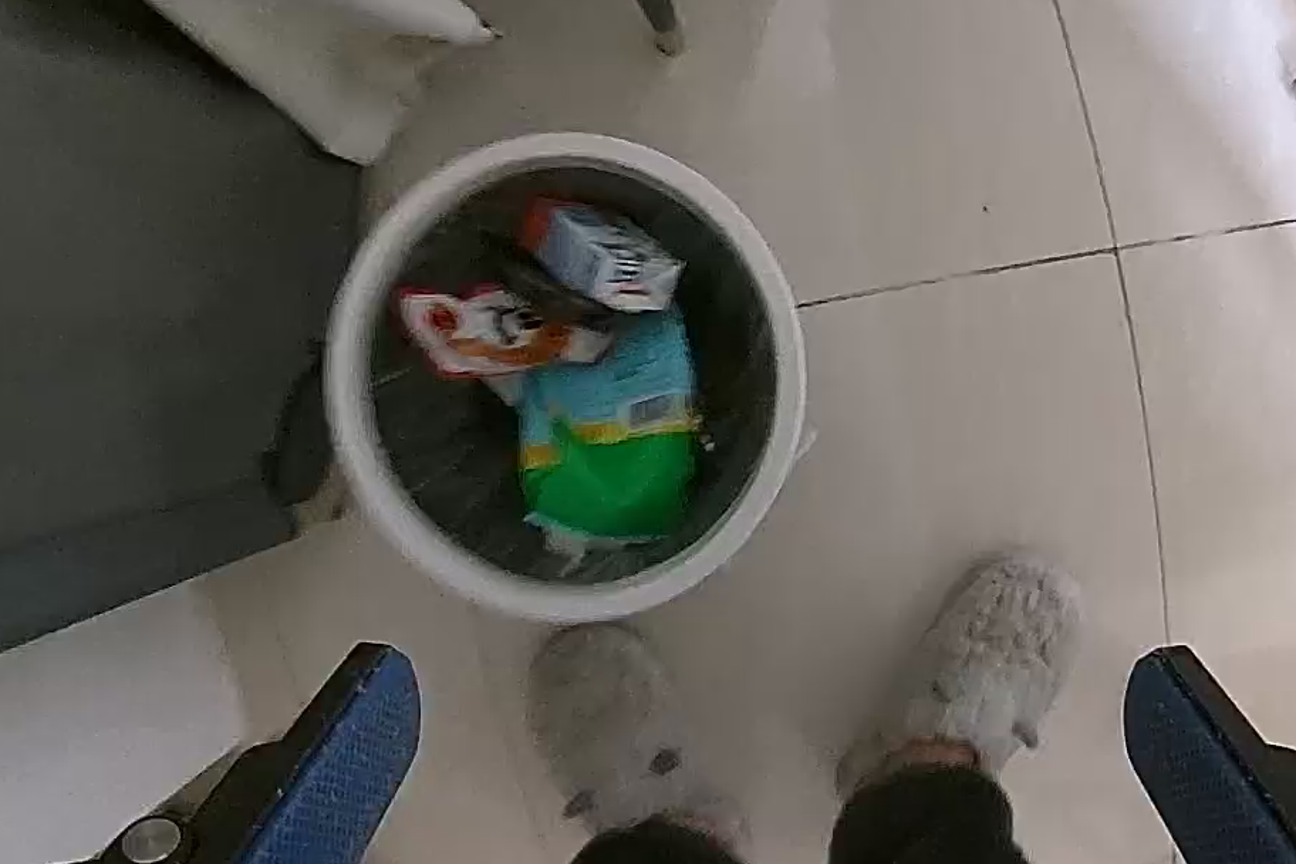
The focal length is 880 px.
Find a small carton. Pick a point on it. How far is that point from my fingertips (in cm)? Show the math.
Where the fingertips would meet: at (773, 647), depth ≈ 12.9 cm
Small carton: at (607, 259), depth ≈ 44.8 cm
Ahead = object depth - fingertip depth = 44.8 - 12.9 = 31.9 cm
Right of the fingertips ≈ -8.4 cm
Down from the fingertips ≈ -11.2 cm
Total distance = sqrt(ahead^2 + right^2 + down^2) = sqrt(31.9^2 + (-8.4)^2 + (-11.2)^2) = 34.8 cm
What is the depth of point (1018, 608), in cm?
65.3
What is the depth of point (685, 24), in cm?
64.9
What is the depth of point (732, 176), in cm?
65.9
